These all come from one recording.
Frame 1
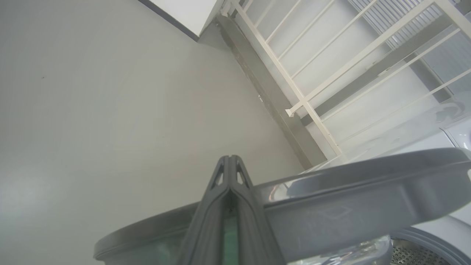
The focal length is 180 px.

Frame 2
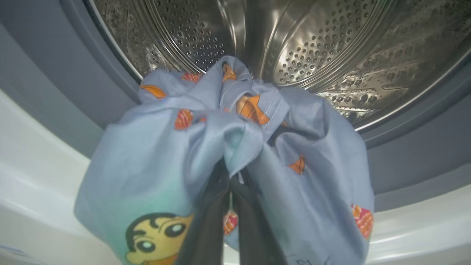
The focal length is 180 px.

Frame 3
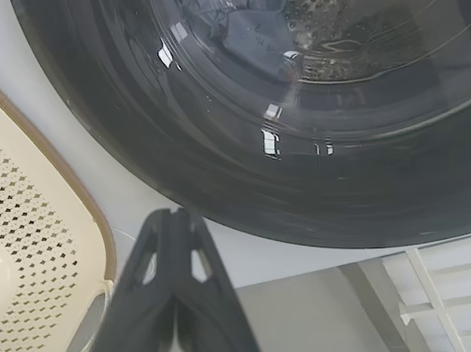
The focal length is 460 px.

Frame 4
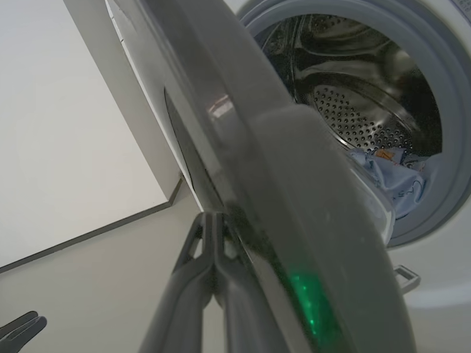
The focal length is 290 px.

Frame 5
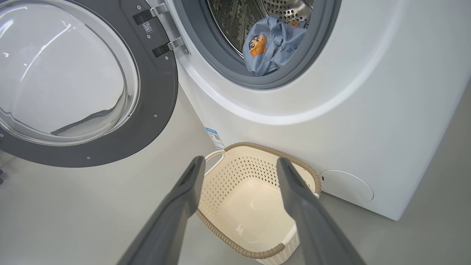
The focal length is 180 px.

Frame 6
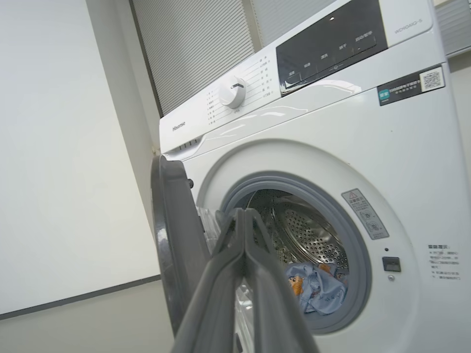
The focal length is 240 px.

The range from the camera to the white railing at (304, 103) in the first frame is 1.057 m.
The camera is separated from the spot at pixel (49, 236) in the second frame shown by 0.114 m.
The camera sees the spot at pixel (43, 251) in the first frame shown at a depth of 0.373 m.
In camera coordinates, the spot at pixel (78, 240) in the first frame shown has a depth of 0.419 m.
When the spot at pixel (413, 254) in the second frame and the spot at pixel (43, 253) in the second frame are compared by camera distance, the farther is the spot at pixel (413, 254) in the second frame.
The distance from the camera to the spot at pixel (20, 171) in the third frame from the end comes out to 1.481 m.
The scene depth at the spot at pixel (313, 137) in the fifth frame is 0.316 m.
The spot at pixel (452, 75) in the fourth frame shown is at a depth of 0.224 m.
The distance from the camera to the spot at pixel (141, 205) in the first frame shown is 0.539 m.
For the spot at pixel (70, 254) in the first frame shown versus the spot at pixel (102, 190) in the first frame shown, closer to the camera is the spot at pixel (70, 254) in the first frame shown.
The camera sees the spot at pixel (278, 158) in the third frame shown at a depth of 0.378 m.
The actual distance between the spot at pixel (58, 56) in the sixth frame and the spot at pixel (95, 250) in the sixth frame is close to 1.253 m.
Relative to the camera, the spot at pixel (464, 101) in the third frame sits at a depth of 0.344 m.
